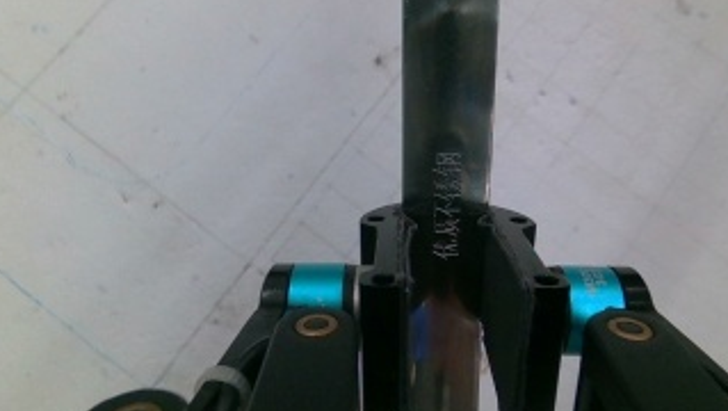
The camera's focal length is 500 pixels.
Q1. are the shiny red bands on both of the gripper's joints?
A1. yes, but they're blue, not red

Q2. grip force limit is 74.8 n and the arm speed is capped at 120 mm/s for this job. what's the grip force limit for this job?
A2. the grip force limit is 74.8 n.

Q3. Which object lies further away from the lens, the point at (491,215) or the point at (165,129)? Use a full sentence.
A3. Of the point at (491,215) and the point at (165,129), the more distant from the viewpoint is the point at (165,129).

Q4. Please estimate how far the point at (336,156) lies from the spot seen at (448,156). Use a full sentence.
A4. The point at (336,156) and the spot seen at (448,156) sit about 12.7 centimetres from each other.

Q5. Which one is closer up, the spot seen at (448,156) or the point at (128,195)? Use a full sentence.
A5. Looking at the spot seen at (448,156) and the point at (128,195), what sits nearer the lens is the spot seen at (448,156).

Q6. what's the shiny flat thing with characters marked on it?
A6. it's a smooth strip of metal, maybe part of a tool or utensil.

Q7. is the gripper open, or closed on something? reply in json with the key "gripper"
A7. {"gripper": "closed"}

